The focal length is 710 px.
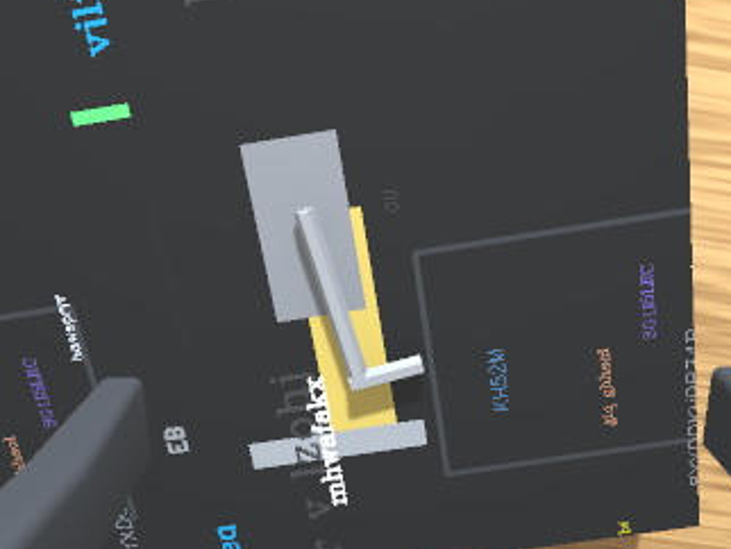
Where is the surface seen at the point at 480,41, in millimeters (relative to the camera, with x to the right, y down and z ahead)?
(25, -50, 150)

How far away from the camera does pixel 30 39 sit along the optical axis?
0.150 meters

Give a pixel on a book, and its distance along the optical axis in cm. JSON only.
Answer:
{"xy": [171, 252], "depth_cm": 16.5}

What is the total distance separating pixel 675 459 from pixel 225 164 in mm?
135

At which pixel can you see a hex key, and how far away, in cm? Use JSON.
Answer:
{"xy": [341, 311], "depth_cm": 16.5}

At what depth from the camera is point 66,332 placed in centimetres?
17.1

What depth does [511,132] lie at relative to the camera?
0.156 m

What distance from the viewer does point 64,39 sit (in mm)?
150

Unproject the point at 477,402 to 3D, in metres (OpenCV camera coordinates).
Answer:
(0.028, 0.032, 0.178)

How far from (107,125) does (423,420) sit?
0.103 meters

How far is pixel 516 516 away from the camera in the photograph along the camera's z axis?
188 mm

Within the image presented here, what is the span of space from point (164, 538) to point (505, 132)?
0.137 m

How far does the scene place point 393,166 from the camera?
15.9 cm

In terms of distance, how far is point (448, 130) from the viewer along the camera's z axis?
156 mm

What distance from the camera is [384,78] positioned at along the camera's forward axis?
0.500 ft
